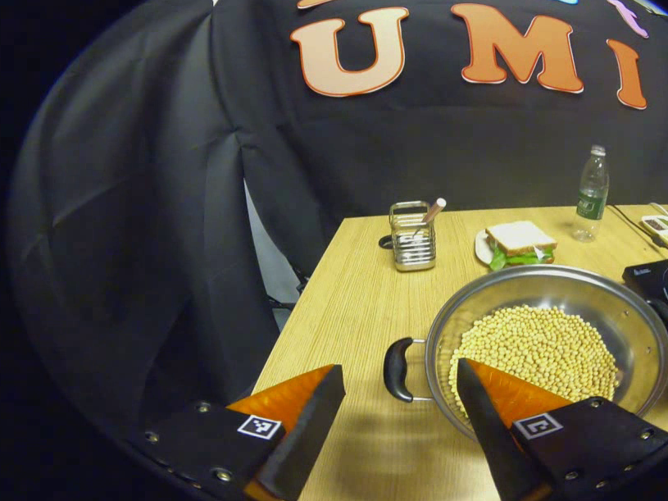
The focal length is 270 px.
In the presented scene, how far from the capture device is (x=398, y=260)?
0.43 m

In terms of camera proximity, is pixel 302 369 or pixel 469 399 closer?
pixel 469 399

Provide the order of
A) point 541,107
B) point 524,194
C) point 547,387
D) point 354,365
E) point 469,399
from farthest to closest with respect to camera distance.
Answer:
point 524,194
point 541,107
point 354,365
point 547,387
point 469,399

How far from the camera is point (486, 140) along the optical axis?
1.646 ft

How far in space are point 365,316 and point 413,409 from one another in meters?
0.17

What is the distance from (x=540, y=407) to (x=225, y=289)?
72.9cm

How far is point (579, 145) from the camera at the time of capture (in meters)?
0.40

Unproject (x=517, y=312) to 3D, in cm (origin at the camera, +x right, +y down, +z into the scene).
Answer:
(22.3, 9.3, 25.9)

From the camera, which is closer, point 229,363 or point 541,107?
point 541,107

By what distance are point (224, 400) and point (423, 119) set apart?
102.9cm

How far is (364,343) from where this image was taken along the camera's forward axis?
31.4 cm

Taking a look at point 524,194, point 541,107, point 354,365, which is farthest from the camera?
point 524,194

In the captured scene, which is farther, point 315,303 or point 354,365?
point 315,303

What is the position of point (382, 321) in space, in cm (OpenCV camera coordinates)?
(6.3, 11.1, 34.2)

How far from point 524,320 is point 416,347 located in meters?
0.14

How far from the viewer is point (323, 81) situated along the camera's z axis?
1.705ft

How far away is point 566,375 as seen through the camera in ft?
0.53

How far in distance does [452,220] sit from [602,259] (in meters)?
0.36

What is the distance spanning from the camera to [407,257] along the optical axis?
0.42 m

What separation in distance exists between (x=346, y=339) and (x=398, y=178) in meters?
0.48

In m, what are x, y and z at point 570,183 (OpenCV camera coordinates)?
(0.617, -0.204, 0.462)

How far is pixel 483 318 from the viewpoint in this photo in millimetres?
269

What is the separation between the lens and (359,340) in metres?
0.32
